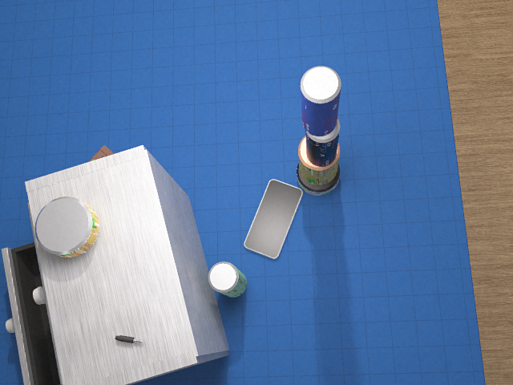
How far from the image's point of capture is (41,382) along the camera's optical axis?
1006mm

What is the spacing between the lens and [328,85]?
72.3cm

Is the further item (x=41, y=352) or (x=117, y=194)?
(x=41, y=352)

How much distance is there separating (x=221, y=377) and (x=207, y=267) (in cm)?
20.7

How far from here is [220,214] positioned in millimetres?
1122

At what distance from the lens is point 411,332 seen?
1.031m

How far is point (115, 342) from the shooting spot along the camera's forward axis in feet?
2.557

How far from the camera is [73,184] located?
844 millimetres

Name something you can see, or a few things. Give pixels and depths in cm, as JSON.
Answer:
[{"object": "can", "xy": [320, 100], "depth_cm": 72.1}]

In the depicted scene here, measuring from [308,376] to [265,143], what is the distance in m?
0.462

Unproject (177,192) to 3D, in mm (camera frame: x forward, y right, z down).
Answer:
(1014, -144, -1)

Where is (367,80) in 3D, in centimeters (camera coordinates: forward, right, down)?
(116.2, 23.2, -23.3)

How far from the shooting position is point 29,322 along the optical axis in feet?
3.382

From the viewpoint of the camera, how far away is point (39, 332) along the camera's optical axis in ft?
3.472

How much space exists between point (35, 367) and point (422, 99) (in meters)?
0.905

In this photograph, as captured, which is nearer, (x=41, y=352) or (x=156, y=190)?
(x=156, y=190)

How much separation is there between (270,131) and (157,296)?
486 millimetres
